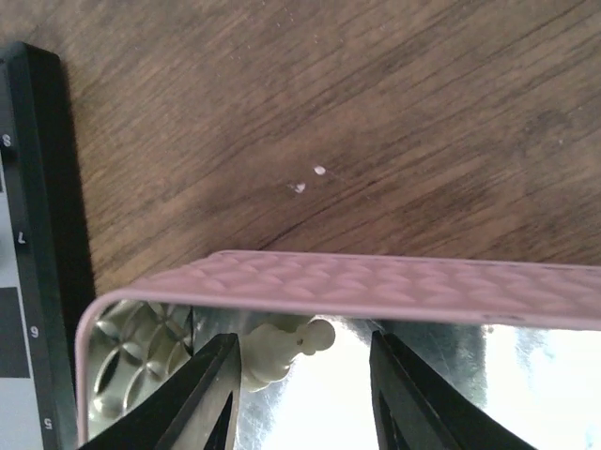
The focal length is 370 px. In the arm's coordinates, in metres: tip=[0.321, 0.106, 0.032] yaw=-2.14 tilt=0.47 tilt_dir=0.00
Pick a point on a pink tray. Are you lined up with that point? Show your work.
Pink tray: pixel (457, 291)
Spot straight below the gripper: (315, 340)
Offset right in the picture ≈ 0.034 m
Offset up in the picture ≈ 0.024 m
Picture right, in the arm's axes = (cos(yaw), sin(yaw)) = (cos(-2.14), sin(-2.14)) = (-0.539, -0.842)
Picture up, in the arm's axes = (-sin(yaw), cos(yaw)) = (0.842, -0.539)
Move = offset right × picture right + offset up × picture up = 0.034 × (-0.539, -0.842) + 0.024 × (0.842, -0.539) = (0.002, -0.042) m
New position = tip + move = (0.321, 0.106) + (0.002, -0.042) = (0.323, 0.064) m
Length of the move = √(0.002² + (-0.042)²) = 0.042 m
Lined up (within 0.02 m)? 0.042 ≥ 0.02, so no
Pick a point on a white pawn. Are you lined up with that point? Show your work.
White pawn: pixel (269, 349)
Spot straight below the gripper: (315, 340)
Offset right in the picture ≈ -0.014 m
Offset up in the picture ≈ -0.003 m
Picture right, in the arm's axes = (cos(yaw), sin(yaw)) = (cos(-2.14), sin(-2.14)) = (-0.539, -0.842)
Picture up, in the arm's axes = (-sin(yaw), cos(yaw)) = (0.842, -0.539)
Move = offset right × picture right + offset up × picture up = -0.014 × (-0.539, -0.842) + (-0.003) × (0.842, -0.539) = (0.005, 0.013) m
New position = tip + move = (0.321, 0.106) + (0.005, 0.013) = (0.326, 0.119) m
Length of the move = √(0.005² + 0.013²) = 0.014 m
Lined up (within 0.02 m)? 0.014 < 0.02, so yes
